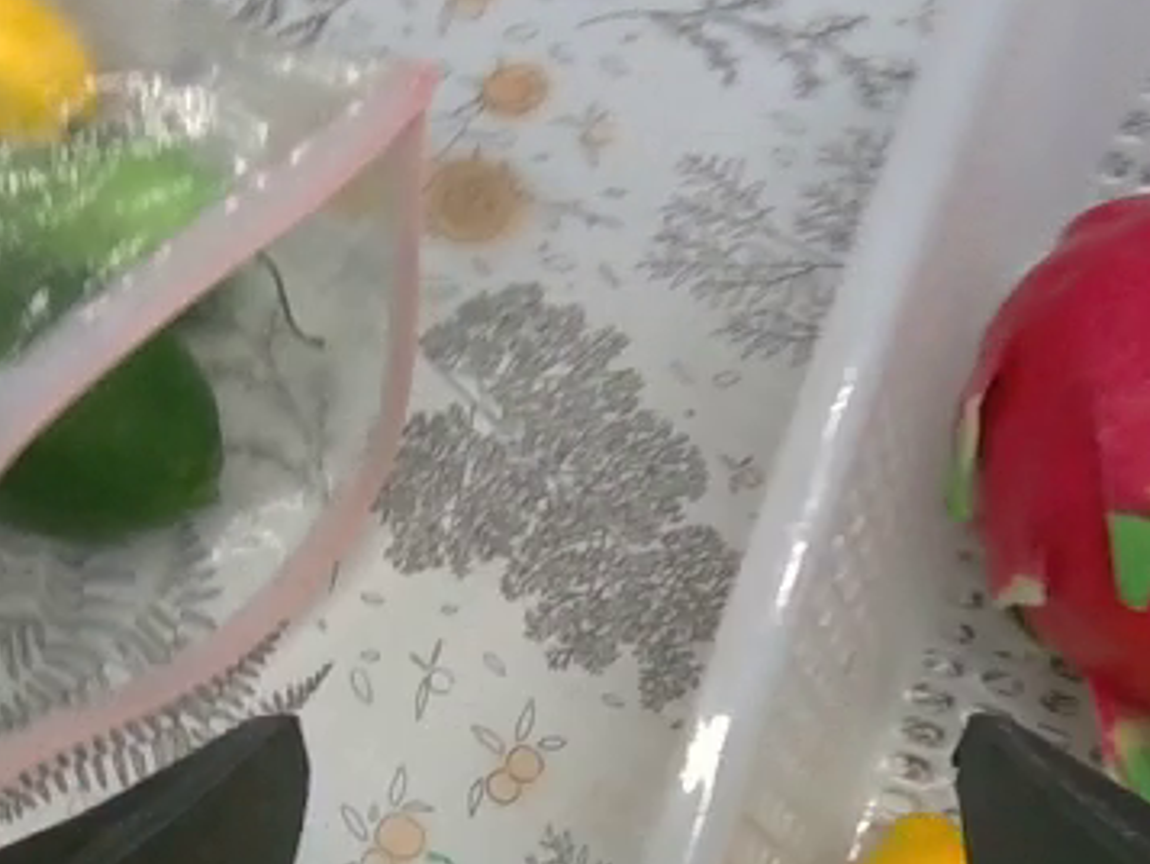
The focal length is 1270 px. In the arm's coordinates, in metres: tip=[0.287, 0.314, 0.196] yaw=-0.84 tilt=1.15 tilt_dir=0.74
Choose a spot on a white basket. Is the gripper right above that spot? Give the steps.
White basket: at (803, 575)
Going straight down, the gripper lands at: (640, 821)
Offset right in the picture ≈ 0.030 m
Offset up in the picture ≈ 0.046 m
Picture right, in the arm's axes = (cos(yaw), sin(yaw)) = (cos(-0.84), sin(-0.84)) = (0.667, -0.745)
Picture up, in the arm's axes = (-sin(yaw), cos(yaw)) = (0.745, 0.667)
Move = offset right * picture right + offset up * picture up = 0.030 * (0.667, -0.745) + 0.046 * (0.745, 0.667) = (0.054, 0.008) m
Target = tip + move = (0.287, 0.314) + (0.054, 0.008) = (0.341, 0.322) m
Distance to move = sqrt(0.054^2 + 0.008^2) = 0.055 m
Lined up (within 0.02 m)? 0.055 >= 0.02, so no
